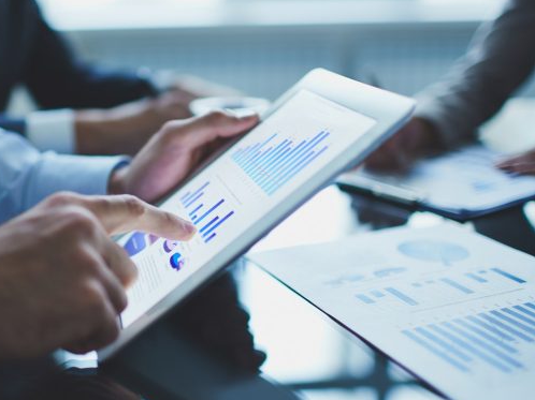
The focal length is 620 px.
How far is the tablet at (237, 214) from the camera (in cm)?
48.9
